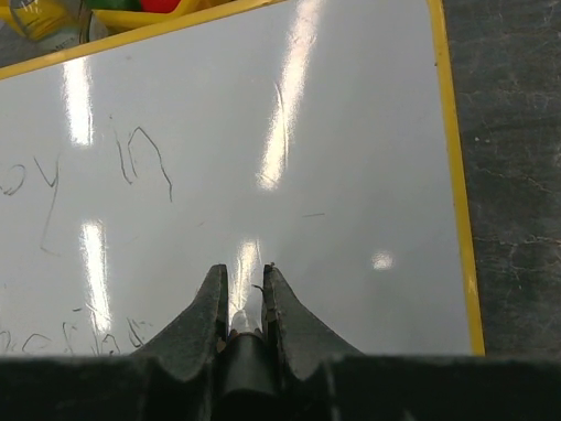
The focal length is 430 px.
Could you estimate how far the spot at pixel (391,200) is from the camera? 20.8 centimeters
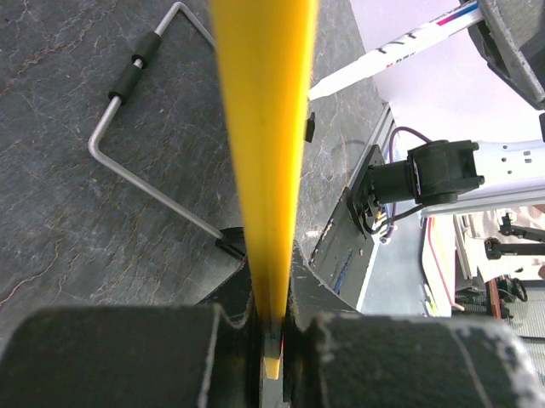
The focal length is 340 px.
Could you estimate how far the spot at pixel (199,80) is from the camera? 26.0 centimeters
